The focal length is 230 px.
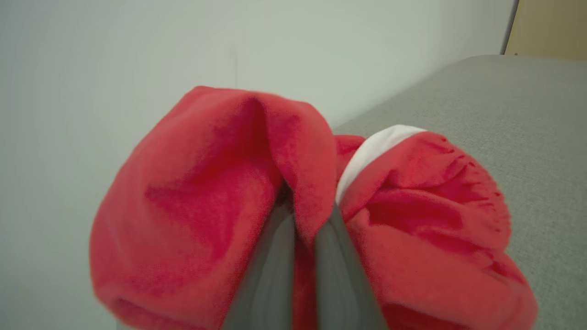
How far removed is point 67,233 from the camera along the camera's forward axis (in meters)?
0.253

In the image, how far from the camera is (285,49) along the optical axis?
0.983 ft

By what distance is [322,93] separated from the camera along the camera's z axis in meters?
0.382

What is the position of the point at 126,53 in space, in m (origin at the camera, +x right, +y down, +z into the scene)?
(-0.155, -0.102, 0.205)

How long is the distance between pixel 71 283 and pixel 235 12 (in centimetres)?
40.3

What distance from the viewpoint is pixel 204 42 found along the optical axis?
0.240 meters

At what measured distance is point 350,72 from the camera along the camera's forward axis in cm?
40.0

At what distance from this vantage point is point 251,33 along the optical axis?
10.41 inches

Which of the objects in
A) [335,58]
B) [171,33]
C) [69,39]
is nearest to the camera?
[69,39]

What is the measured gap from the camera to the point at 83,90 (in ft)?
0.653

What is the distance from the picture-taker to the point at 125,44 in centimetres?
20.2

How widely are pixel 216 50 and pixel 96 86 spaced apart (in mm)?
121

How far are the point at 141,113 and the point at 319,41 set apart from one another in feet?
0.819

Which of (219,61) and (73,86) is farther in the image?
(219,61)

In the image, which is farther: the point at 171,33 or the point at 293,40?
the point at 293,40

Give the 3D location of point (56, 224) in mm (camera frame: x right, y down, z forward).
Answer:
(-265, 69, 240)

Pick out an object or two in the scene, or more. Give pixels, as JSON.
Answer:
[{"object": "grey seat", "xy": [527, 138]}]

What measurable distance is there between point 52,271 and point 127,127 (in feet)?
0.697
